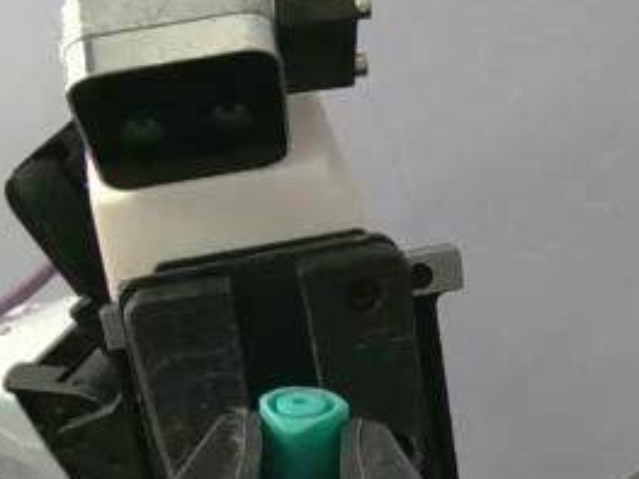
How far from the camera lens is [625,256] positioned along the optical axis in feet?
2.431

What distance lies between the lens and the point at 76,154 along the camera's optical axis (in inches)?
11.49

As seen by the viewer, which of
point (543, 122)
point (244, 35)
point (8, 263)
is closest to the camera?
point (244, 35)

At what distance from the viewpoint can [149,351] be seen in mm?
208

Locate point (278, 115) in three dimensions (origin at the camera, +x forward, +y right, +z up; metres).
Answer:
(0.217, -0.008, 0.025)

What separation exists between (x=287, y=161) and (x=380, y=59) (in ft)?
1.672

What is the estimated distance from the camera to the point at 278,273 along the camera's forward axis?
217mm

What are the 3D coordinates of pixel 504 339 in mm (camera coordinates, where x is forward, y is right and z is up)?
(770, 136, -74)

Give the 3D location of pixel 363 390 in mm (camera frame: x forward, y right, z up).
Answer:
(210, 9, -30)

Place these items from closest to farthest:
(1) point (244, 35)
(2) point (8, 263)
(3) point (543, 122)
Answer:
(1) point (244, 35)
(3) point (543, 122)
(2) point (8, 263)

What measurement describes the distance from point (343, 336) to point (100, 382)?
0.519 feet

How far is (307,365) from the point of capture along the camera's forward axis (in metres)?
0.218

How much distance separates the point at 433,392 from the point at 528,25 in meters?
0.528

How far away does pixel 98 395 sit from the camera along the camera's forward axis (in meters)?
0.340

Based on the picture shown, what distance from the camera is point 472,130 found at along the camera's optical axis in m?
0.732

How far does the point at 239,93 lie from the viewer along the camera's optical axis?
209mm

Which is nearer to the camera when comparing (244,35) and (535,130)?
(244,35)

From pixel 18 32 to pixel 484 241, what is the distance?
0.363 metres

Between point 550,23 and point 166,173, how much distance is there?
0.530m

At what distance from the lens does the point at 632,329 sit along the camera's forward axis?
2.477 feet

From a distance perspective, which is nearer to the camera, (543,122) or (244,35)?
(244,35)

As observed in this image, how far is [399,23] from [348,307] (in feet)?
1.751

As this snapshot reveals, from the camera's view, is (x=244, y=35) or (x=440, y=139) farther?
(x=440, y=139)
